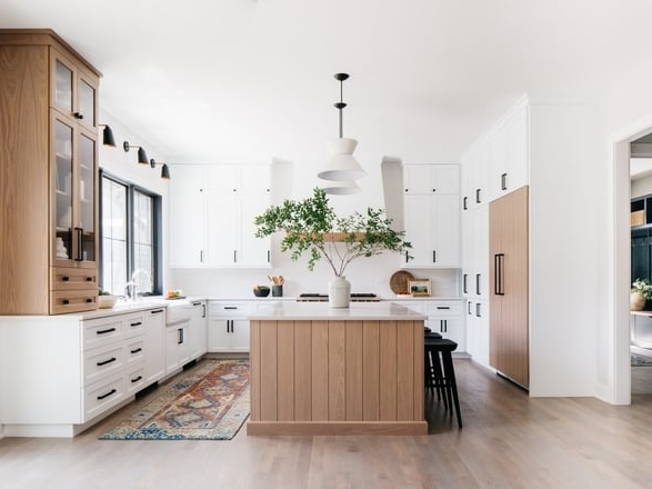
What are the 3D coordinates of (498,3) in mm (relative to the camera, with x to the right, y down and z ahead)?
(1011, -1413, 2931)

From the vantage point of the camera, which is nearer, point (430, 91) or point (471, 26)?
point (471, 26)

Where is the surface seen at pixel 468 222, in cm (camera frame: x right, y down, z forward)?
(186, -28, 654)

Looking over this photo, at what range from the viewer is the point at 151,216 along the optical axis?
257 inches

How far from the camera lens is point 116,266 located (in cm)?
541

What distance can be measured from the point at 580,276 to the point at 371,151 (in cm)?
300

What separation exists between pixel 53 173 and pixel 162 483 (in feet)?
7.06

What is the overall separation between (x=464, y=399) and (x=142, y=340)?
9.53 feet

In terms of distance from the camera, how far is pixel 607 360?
14.3 feet

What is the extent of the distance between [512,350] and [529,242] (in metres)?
1.13

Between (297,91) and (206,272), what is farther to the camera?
(206,272)

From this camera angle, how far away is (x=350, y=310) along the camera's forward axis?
393cm

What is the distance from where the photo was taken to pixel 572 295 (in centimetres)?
456

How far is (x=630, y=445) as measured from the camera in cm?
325

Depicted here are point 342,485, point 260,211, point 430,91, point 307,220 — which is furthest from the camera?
point 260,211

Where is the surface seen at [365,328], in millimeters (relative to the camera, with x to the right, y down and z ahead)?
(280, 588, 3486)

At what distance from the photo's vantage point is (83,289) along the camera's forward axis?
12.0ft

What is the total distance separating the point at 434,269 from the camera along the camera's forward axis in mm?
7094

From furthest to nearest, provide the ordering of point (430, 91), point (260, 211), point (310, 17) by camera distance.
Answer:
point (260, 211) → point (430, 91) → point (310, 17)

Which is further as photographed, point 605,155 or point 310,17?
point 605,155

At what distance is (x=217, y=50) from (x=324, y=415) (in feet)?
8.82

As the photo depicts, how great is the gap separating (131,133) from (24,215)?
2385 mm

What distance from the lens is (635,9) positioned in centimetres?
304
